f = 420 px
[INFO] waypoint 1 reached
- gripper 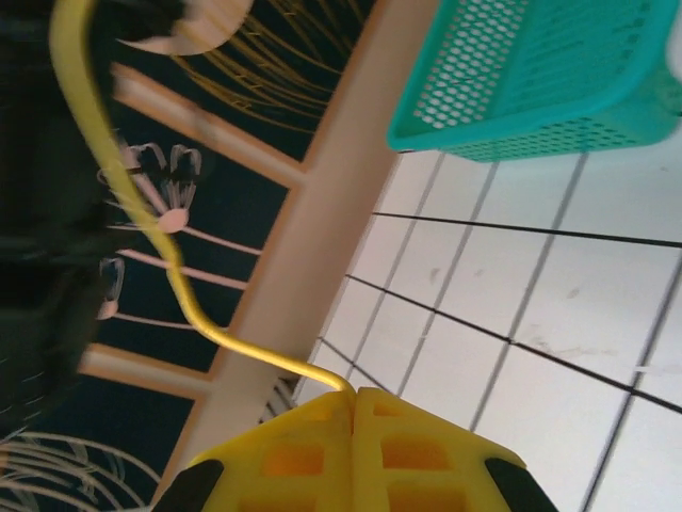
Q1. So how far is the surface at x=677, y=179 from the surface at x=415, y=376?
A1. About 27.4 centimetres.

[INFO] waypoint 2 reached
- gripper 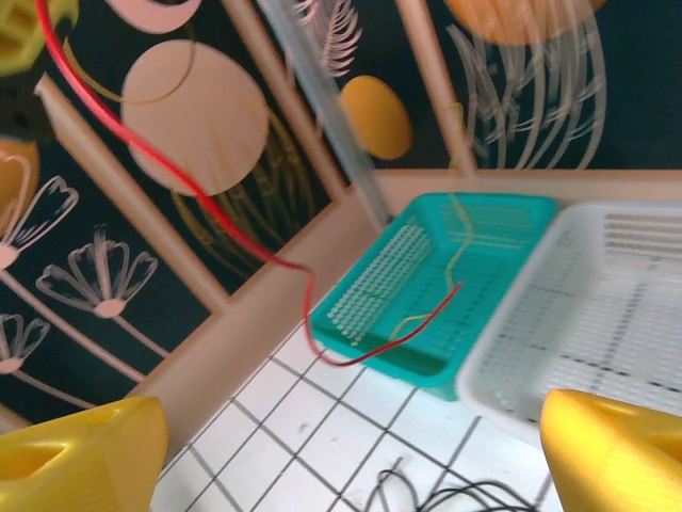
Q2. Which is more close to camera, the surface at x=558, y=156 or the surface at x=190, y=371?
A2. The closer one is the surface at x=558, y=156.

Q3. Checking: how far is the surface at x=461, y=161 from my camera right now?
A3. I'd say 75.9 centimetres.

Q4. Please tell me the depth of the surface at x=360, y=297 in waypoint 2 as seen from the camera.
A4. It's roughly 70.3 centimetres from the lens.

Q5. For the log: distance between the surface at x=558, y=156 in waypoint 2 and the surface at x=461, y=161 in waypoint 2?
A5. Around 17.3 centimetres, point to point.

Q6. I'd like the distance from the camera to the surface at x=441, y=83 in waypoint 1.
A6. The surface at x=441, y=83 in waypoint 1 sits about 45.8 centimetres away.

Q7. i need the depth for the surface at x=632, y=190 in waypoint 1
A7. Estimated at 31.3 centimetres.

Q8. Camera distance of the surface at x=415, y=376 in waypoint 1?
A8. Around 43.0 centimetres.

